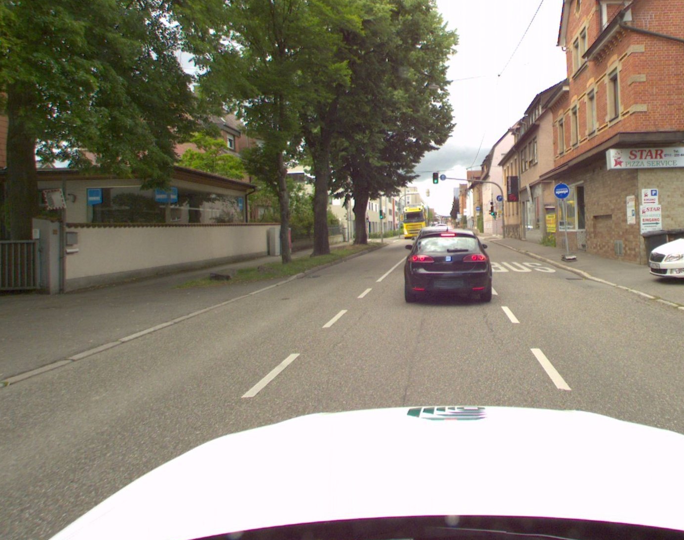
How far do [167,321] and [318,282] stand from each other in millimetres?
5714

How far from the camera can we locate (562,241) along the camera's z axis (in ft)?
75.0

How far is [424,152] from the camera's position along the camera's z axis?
37034 mm

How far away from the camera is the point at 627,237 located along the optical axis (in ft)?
46.7

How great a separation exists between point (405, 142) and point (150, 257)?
890 inches

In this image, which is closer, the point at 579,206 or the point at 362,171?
the point at 579,206

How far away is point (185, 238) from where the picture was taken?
784 inches

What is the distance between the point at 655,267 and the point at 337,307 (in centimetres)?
744

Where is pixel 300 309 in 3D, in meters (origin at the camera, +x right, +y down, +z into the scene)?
(-0.72, 0.74, 9.93)

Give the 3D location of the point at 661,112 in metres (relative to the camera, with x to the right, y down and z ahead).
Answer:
(9.84, -4.76, 12.79)

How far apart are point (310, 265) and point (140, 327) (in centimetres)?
1001

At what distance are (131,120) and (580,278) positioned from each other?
1258 cm

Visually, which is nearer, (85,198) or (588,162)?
(588,162)

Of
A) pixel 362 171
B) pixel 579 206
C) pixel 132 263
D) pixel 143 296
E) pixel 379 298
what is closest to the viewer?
pixel 379 298

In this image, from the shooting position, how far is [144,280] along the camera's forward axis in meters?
17.0

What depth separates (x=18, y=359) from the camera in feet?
24.7

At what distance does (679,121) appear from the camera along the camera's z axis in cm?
1270

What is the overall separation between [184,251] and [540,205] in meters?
20.0

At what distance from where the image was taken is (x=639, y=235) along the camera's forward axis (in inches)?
521

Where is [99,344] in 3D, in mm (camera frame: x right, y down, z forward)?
(-3471, 1046, 8185)

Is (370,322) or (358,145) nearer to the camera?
(370,322)

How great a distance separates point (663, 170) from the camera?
12.9m

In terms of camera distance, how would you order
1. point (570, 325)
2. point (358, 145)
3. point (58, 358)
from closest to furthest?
point (570, 325) → point (58, 358) → point (358, 145)
